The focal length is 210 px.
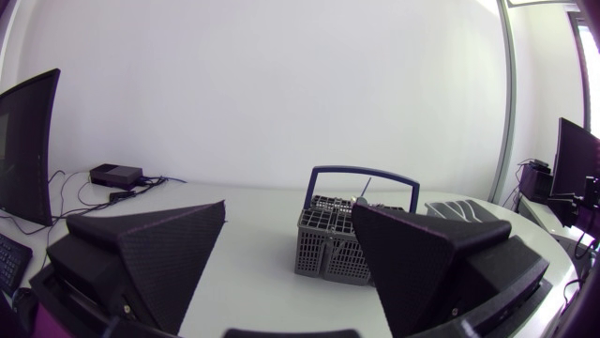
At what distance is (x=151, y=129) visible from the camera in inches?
28.47

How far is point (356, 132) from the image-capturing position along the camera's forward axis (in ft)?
2.619

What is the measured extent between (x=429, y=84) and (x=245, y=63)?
0.797 metres

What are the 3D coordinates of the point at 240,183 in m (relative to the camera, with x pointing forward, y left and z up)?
(0.803, 0.197, -0.117)

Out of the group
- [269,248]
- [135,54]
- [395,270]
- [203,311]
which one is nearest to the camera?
[395,270]

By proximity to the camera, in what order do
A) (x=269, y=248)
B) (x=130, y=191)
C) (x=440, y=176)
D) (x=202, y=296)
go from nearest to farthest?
1. (x=202, y=296)
2. (x=269, y=248)
3. (x=130, y=191)
4. (x=440, y=176)

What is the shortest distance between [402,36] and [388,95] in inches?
11.28

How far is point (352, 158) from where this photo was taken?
819 mm

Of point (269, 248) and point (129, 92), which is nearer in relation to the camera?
point (269, 248)

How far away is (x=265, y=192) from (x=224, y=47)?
0.560 meters

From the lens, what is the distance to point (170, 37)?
2.124ft

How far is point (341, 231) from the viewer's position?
0.344 meters

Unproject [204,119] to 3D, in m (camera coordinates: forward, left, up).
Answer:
(0.738, 0.321, 0.125)

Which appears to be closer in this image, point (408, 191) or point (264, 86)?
point (264, 86)

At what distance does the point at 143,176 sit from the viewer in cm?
71.2

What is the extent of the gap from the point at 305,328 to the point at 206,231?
0.969 feet

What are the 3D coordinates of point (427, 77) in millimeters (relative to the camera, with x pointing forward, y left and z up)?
(771, -616, 342)

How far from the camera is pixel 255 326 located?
24.4 centimetres

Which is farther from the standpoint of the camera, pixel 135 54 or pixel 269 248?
pixel 135 54

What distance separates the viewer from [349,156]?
0.816 meters

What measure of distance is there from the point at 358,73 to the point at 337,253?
0.657m

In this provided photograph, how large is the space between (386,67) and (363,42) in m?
0.137

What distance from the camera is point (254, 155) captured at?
2.570 feet
